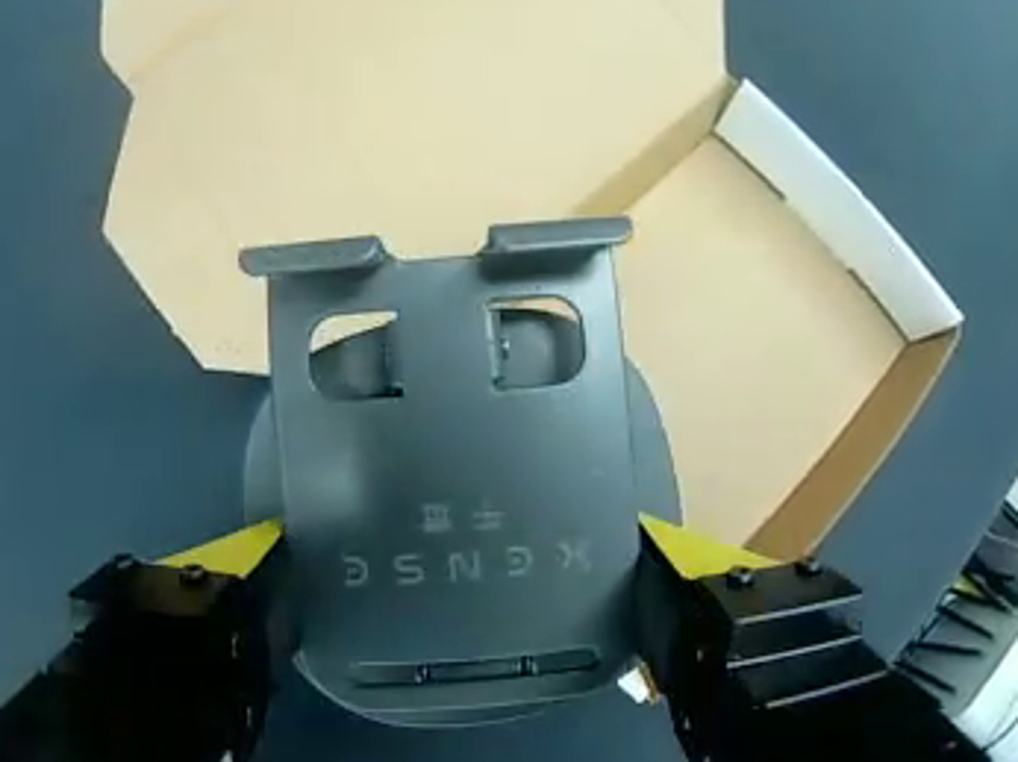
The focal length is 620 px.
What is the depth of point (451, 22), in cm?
21.4
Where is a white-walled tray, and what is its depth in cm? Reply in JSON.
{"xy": [837, 198], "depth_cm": 22.7}
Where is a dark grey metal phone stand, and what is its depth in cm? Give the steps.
Location: (454, 466)
Opposite edges: (284, 493), (633, 461)
Size in pixels = sqrt((633 - 284)^2 + (493 - 461)^2) = 350 px
Real size ≈ 6.0 cm
Distance = focal length * real size / size in pixels = 620 * 6.0 / 350 = 10.6 cm
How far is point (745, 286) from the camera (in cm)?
25.2
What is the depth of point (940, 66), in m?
0.280
